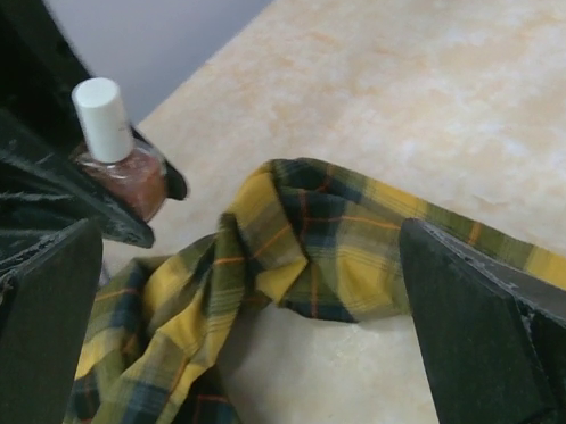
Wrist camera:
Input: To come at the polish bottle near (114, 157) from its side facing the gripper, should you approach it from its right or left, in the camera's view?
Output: right
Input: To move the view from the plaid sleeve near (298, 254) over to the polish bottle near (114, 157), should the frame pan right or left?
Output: left
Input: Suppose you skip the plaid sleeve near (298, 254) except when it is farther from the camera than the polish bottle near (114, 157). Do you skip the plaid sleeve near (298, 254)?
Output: no
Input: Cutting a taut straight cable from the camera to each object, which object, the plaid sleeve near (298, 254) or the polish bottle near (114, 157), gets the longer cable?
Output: the plaid sleeve
